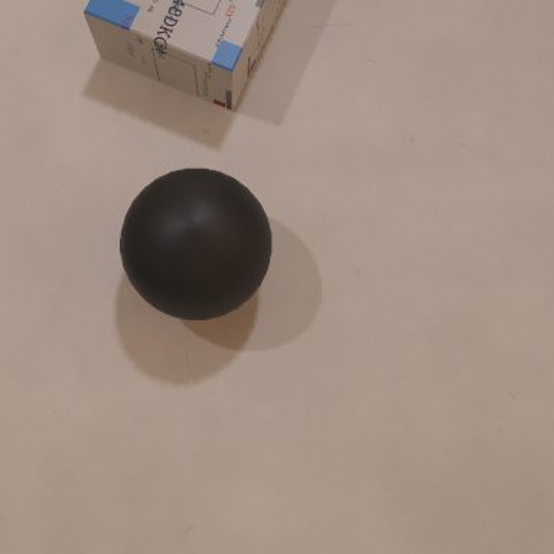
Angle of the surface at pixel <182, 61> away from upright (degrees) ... 0
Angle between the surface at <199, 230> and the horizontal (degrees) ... 8
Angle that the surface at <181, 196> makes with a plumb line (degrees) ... 66
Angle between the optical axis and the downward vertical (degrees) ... 11
